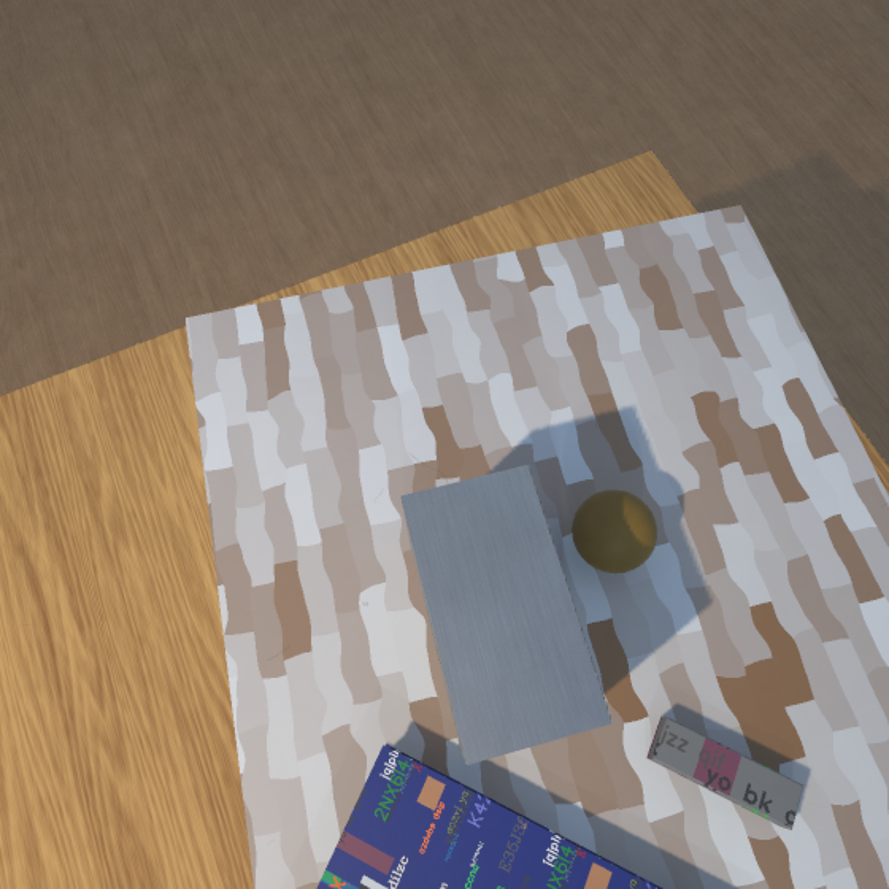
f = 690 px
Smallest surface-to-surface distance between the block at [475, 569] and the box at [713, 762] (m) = 0.04
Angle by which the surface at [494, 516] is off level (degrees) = 0
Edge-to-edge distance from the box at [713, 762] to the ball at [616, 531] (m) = 0.06
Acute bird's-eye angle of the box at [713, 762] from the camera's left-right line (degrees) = 26
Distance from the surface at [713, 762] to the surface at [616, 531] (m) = 0.11
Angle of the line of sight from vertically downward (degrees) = 22
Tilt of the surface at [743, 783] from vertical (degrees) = 90
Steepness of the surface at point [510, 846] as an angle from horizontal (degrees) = 0
